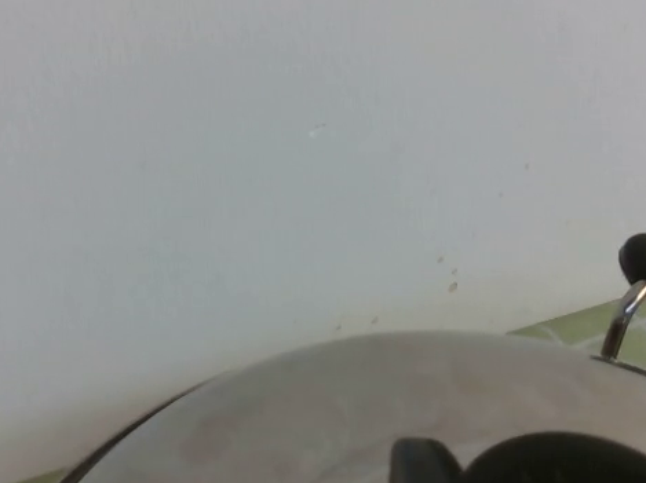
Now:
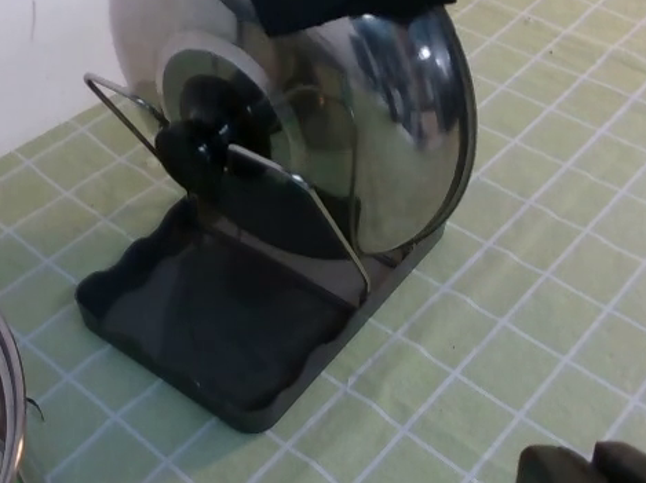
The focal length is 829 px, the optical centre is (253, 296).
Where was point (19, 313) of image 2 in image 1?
out of view
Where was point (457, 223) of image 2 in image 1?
out of view
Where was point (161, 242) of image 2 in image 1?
out of view
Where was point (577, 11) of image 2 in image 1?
out of view
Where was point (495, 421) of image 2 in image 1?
out of view
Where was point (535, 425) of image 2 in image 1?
out of view
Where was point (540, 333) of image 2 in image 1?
out of view
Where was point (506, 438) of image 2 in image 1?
out of view
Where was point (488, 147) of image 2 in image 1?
out of view
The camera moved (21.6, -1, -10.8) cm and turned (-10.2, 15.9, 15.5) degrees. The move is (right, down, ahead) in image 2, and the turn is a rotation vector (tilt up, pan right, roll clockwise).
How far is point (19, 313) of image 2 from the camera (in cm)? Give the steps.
Match in image 1: out of view, so can't triangulate
Depth by eye ≈ 54.2 cm
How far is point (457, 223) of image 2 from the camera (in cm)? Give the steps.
Match in image 1: out of view, so can't triangulate
Depth by eye ≈ 56.5 cm
